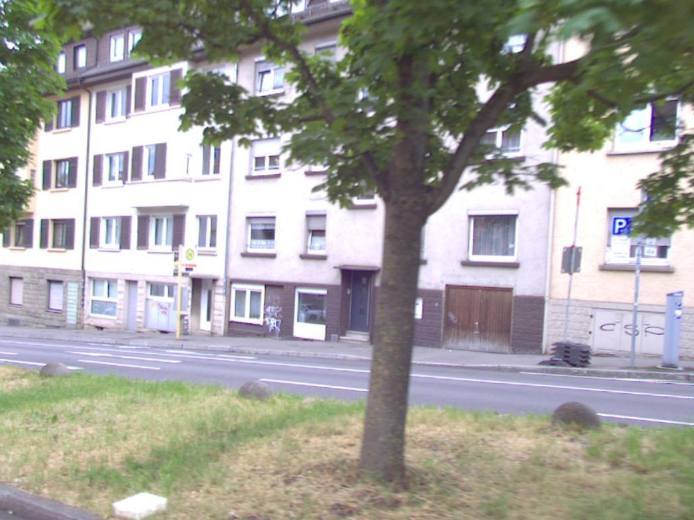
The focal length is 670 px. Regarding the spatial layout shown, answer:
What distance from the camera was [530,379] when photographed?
1392 centimetres

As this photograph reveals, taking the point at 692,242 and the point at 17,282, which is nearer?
the point at 692,242

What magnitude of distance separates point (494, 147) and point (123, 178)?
28.3m

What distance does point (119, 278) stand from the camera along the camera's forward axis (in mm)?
30259

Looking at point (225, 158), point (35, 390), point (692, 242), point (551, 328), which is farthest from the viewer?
point (225, 158)

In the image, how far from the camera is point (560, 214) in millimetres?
18799

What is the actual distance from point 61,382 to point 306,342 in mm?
14353

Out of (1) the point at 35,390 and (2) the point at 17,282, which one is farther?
(2) the point at 17,282

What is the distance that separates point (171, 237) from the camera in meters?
29.1

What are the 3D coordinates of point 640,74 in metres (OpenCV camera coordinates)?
(1.12, -0.69, 2.65)

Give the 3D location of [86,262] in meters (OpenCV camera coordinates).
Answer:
(-12.75, 0.10, 31.95)

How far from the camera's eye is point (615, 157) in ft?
59.2

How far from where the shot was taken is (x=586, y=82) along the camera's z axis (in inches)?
115

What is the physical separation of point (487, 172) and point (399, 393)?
6.55 metres

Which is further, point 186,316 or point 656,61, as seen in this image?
point 186,316

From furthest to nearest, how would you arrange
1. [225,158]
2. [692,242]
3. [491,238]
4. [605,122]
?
[225,158] → [491,238] → [692,242] → [605,122]

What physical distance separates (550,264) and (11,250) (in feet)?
97.6

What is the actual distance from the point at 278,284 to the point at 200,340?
12.7ft

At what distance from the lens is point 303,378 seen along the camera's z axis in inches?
496

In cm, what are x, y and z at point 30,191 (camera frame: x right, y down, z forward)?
(-496, -104, 1022)

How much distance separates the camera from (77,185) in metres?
32.6

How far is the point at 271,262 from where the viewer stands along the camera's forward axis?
24.9 meters

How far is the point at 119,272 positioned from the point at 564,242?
20184 mm
